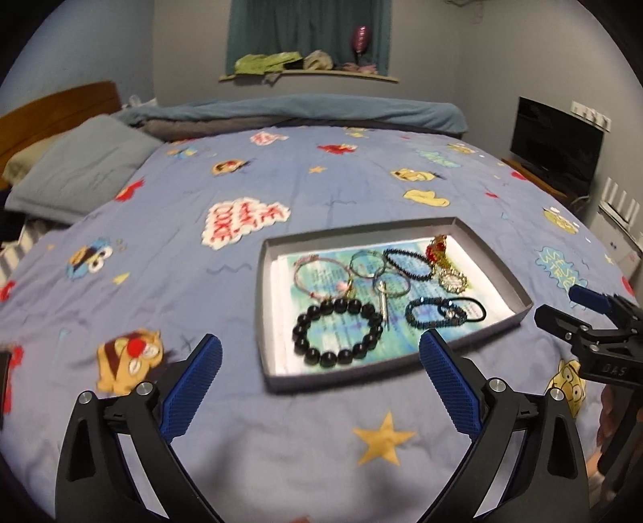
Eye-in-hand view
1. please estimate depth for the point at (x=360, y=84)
about 71 inches
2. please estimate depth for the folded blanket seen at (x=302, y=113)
about 38 inches
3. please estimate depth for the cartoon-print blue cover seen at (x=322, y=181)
about 21 inches
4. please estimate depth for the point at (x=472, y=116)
about 65 inches
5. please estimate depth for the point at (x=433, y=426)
about 6 inches
